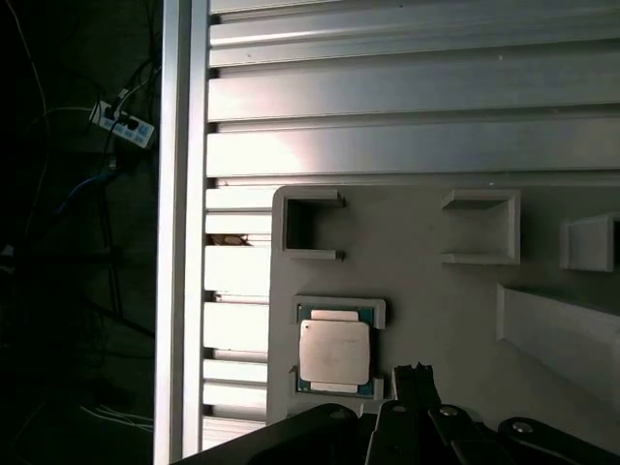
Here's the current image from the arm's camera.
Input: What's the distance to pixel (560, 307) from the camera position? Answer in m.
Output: It's about 0.154 m away.
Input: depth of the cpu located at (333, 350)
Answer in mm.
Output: 232 mm.
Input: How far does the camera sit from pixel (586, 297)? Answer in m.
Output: It's 0.217 m away.
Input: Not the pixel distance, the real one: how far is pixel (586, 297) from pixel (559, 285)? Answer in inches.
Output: I'd say 0.6 in.
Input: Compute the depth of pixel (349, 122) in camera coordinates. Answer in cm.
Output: It's roughly 25.3 cm from the lens.
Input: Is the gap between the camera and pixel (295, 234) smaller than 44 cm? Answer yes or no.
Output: Yes.
